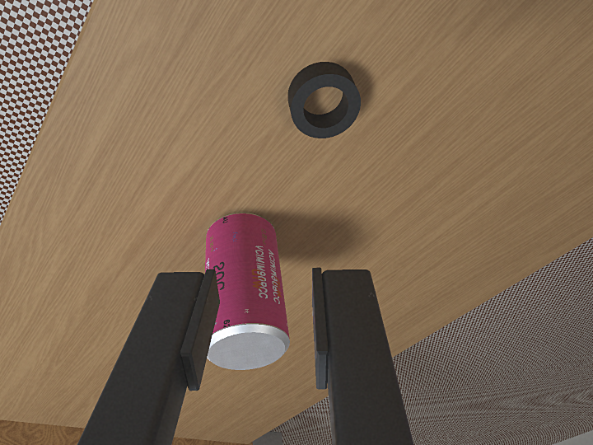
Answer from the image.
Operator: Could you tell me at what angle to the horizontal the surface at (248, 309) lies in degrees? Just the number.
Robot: 90
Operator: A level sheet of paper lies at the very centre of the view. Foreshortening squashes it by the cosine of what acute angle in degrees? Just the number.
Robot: 46
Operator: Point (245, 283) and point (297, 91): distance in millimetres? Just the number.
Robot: 145
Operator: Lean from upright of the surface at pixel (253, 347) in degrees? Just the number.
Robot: 90
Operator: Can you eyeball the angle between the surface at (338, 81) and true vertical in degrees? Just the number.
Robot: 90
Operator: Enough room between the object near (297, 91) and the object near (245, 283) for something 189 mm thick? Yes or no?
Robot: no
